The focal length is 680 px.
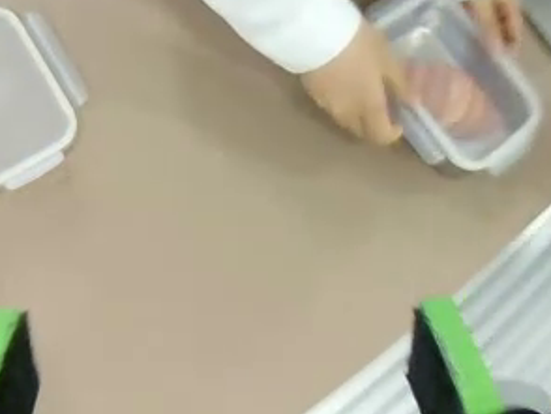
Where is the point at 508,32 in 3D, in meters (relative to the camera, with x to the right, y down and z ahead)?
(0.271, -0.194, 0.733)

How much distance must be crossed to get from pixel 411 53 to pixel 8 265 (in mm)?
494

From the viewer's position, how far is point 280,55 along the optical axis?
0.604 metres

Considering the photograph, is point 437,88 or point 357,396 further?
point 357,396

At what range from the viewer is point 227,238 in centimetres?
66.5

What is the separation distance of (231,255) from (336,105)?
0.176m

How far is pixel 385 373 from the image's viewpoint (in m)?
0.789

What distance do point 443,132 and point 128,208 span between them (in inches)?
12.86

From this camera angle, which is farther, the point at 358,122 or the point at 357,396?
the point at 357,396

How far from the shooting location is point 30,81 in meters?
0.661

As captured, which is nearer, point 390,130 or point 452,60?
point 390,130

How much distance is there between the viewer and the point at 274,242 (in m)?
0.674

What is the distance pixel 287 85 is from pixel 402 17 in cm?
14.7

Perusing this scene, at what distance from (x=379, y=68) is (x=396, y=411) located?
0.409m

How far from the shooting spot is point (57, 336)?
0.611 m

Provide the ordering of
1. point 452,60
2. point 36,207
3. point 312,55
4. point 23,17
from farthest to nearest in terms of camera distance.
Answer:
1. point 452,60
2. point 23,17
3. point 36,207
4. point 312,55

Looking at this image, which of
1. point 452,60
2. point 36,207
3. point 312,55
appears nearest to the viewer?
point 312,55

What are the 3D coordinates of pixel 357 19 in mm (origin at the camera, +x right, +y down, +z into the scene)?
(77, -171, 608)

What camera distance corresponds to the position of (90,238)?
640 mm

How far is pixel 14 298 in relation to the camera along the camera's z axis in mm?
612

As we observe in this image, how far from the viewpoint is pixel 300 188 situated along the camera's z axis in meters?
0.693

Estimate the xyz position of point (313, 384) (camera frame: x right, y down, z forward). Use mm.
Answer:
(38, 173, 645)

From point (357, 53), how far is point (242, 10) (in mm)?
115
